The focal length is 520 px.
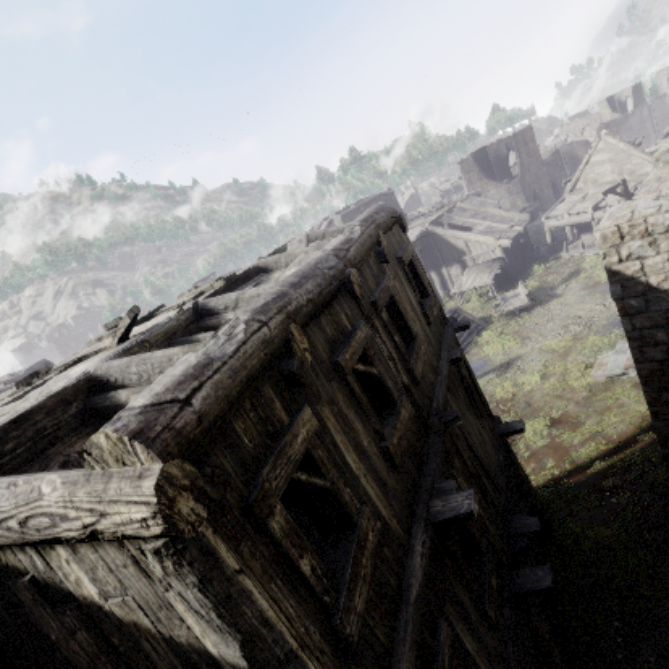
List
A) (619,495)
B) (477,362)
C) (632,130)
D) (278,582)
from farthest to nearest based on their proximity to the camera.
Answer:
1. (632,130)
2. (477,362)
3. (619,495)
4. (278,582)

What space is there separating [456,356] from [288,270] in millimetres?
3522

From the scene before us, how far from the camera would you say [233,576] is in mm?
3000

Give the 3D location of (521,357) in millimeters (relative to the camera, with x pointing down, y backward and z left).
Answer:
(1178, -24230, -8992)

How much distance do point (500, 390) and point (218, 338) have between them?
63.6 feet

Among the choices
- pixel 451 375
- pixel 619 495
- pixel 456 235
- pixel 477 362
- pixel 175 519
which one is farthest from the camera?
pixel 456 235

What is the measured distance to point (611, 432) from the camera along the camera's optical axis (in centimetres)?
1629

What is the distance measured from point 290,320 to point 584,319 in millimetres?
23666

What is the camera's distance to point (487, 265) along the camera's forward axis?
36.2 m

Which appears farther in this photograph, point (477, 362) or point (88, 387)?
point (477, 362)

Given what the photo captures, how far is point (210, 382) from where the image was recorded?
3540 millimetres

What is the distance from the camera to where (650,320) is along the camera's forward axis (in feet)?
29.1

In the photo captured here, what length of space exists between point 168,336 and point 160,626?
13.7 ft

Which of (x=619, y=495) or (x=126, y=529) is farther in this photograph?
(x=619, y=495)

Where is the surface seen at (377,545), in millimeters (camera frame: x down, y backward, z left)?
(1926, -4521, -392)

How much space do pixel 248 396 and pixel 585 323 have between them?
2387 cm

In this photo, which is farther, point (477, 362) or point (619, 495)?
point (477, 362)

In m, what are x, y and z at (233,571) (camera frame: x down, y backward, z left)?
(1.42, -3.01, 0.60)

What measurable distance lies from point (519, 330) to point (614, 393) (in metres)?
9.82

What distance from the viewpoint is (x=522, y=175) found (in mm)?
52882

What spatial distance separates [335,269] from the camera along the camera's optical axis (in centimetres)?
656

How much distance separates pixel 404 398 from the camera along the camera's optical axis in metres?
6.80

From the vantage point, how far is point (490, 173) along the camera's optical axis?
5918cm
